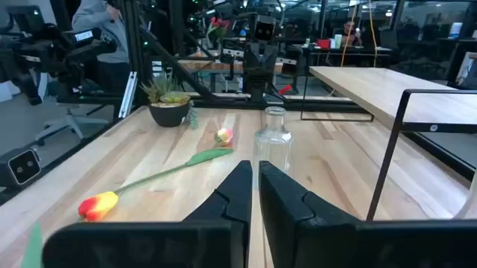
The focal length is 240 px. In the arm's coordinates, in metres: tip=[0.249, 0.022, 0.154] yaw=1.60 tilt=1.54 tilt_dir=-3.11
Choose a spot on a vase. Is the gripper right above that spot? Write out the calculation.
Vase: at (273, 140)
Going straight down, the gripper lands: below the image
Offset right in the image ≈ 0.037 m
Offset up in the image ≈ 0.212 m
Image right, in the arm's axes = (cos(yaw), sin(yaw)) = (cos(1.60), sin(1.60)) = (-0.029, 1.000)
Image up, in the arm's axes = (-sin(yaw), cos(yaw)) = (-1.000, -0.029)
Move = offset right · image right + offset up · image up = 0.037 · (-0.029, 1.000) + 0.212 · (-1.000, -0.029) = (-0.213, 0.031) m
Target = tip + move = (0.249, 0.022) + (-0.213, 0.031) = (0.036, 0.053) m
Length of the move = √((-0.213)² + 0.031²) = 0.215 m
Lined up (within 0.02 m)? 0.215 ≥ 0.02, so no
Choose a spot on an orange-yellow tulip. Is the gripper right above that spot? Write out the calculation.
Orange-yellow tulip: at (97, 205)
Going straight down, the gripper lands: below the image
Offset right in the image ≈ -0.202 m
Offset up in the image ≈ 0.165 m
Image right, in the arm's axes = (cos(yaw), sin(yaw)) = (cos(1.60), sin(1.60)) = (-0.029, 1.000)
Image up, in the arm's axes = (-sin(yaw), cos(yaw)) = (-1.000, -0.029)
Move = offset right · image right + offset up · image up = -0.202 · (-0.029, 1.000) + 0.165 · (-1.000, -0.029) = (-0.159, -0.207) m
Target = tip + move = (0.249, 0.022) + (-0.159, -0.207) = (0.090, -0.185) m
Length of the move = √((-0.159)² + (-0.207)²) = 0.261 m
Lined up (within 0.02 m)? 0.261 ≥ 0.02, so no
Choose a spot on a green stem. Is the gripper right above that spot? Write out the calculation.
Green stem: at (153, 177)
Going straight down, the gripper lands: below the image
Offset right in the image ≈ -0.155 m
Offset up in the image ≈ 0.249 m
Image right, in the arm's axes = (cos(yaw), sin(yaw)) = (cos(1.60), sin(1.60)) = (-0.029, 1.000)
Image up, in the arm's axes = (-sin(yaw), cos(yaw)) = (-1.000, -0.029)
Move = offset right · image right + offset up · image up = -0.155 · (-0.029, 1.000) + 0.249 · (-1.000, -0.029) = (-0.245, -0.162) m
Target = tip + move = (0.249, 0.022) + (-0.245, -0.162) = (0.004, -0.140) m
Length of the move = √((-0.245)² + (-0.162)²) = 0.294 m
Lined up (within 0.02 m)? 0.294 ≥ 0.02, so no
